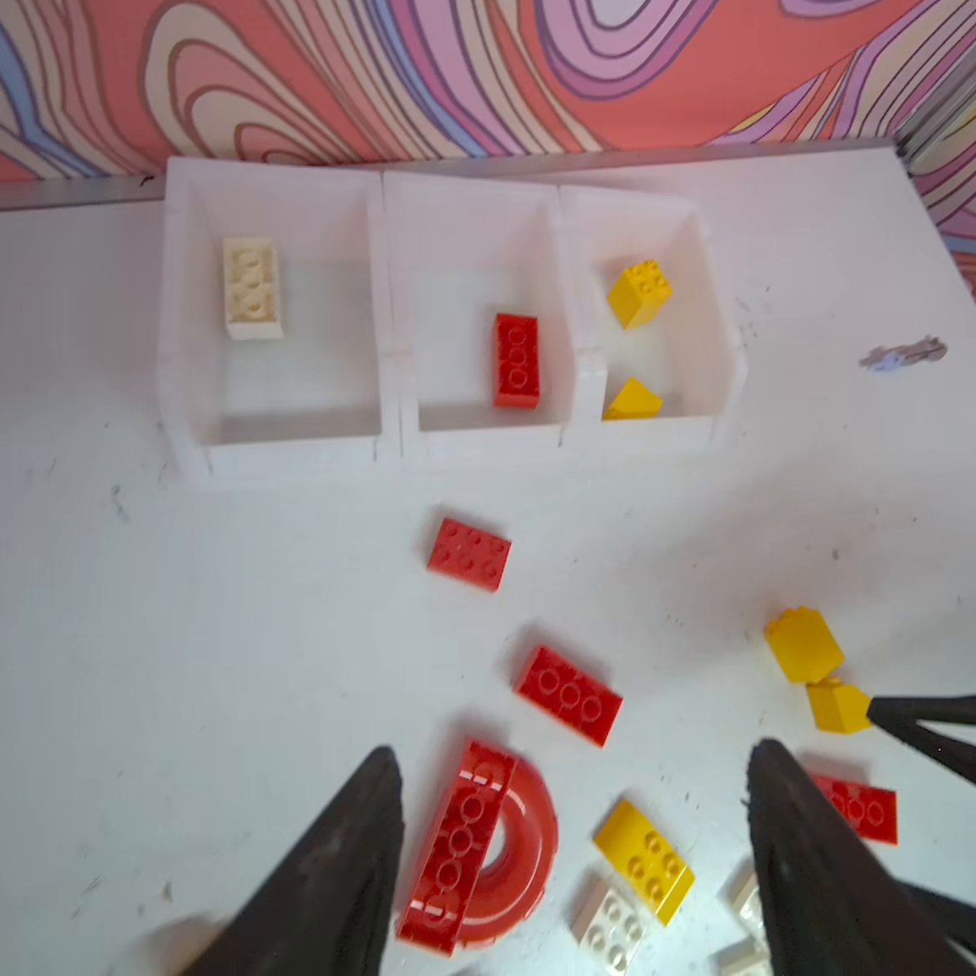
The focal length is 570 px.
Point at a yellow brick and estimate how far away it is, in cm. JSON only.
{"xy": [634, 847], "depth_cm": 34.6}
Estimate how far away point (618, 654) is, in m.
0.396
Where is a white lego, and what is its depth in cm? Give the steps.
Position in the image: (245, 254)
Edge pixels: (247, 238), (255, 339)
Apparent size = √((255 - 247)² + (339 - 238)²) = 101 px
Actual size ≈ 7.1 cm
Depth = focal length · actual size / apparent size = 570 · 7.1 / 101 = 40.1 cm
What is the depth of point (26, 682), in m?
0.305
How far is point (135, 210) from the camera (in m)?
0.402
